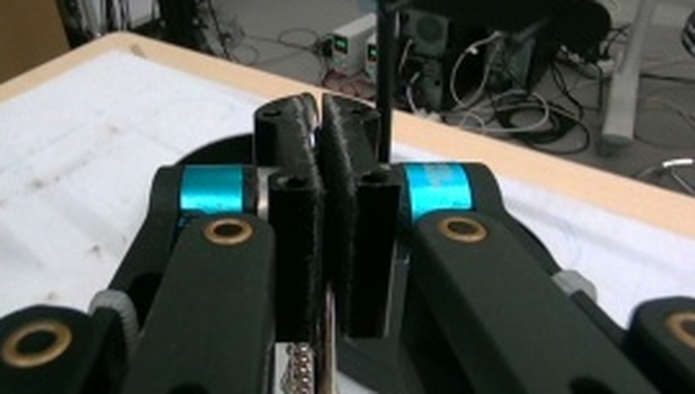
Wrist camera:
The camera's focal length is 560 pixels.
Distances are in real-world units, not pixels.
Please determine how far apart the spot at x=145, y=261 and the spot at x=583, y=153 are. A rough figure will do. Approx. 1.7m.
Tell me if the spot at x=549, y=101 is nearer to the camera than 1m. No.
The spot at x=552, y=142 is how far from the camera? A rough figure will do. Approx. 1.6m.
